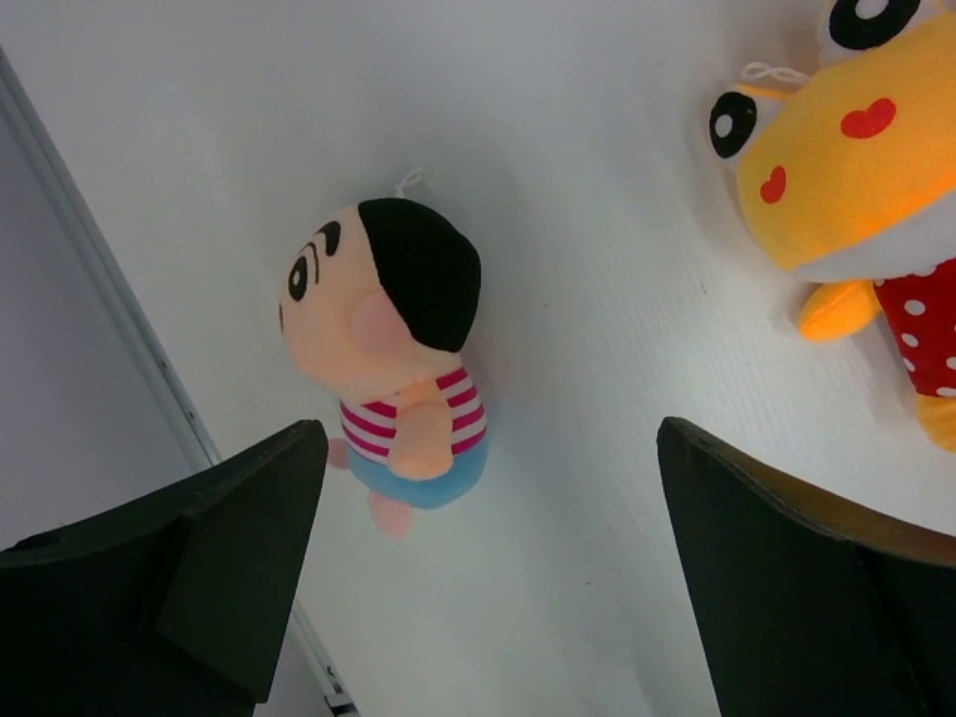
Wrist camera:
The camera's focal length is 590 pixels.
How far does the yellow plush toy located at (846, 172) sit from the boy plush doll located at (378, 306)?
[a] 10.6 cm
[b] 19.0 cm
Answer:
b
